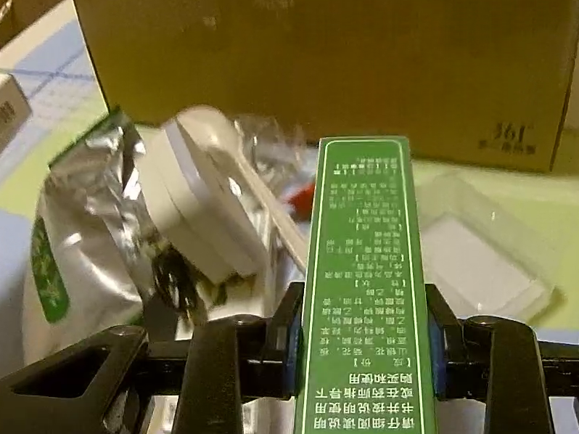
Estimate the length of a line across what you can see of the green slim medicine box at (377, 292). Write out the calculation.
Real size ≈ 2.7 cm
Edges: (305, 292), (425, 292)
Size in pixels = 425 - 305 = 120 px
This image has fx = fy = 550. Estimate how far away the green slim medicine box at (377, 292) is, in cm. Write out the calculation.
Distance = focal length * real size / size in pixels = 550 * 2.7 / 120 = 12.4 cm
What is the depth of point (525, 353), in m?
0.081
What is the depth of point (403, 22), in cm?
29.4
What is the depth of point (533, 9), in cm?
27.1
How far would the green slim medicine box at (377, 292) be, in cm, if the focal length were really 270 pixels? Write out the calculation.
Distance = focal length * real size / size in pixels = 270 * 2.7 / 120 = 6.1 cm
